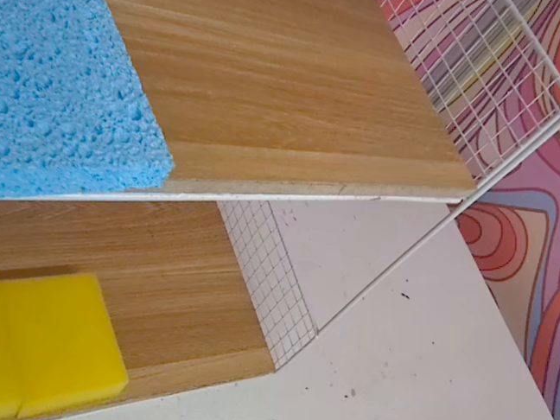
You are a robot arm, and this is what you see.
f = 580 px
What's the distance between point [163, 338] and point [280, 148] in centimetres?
24.5
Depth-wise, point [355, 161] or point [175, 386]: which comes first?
point [355, 161]
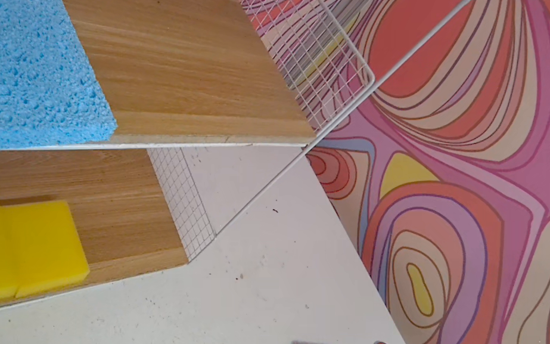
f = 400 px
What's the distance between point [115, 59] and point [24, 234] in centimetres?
21.2
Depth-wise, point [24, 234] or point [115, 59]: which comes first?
point [115, 59]
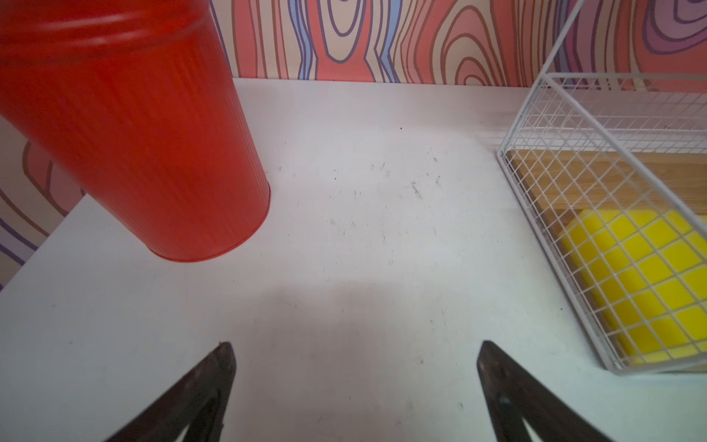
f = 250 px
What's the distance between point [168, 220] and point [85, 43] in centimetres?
9.0
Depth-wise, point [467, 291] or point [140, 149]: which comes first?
point [140, 149]
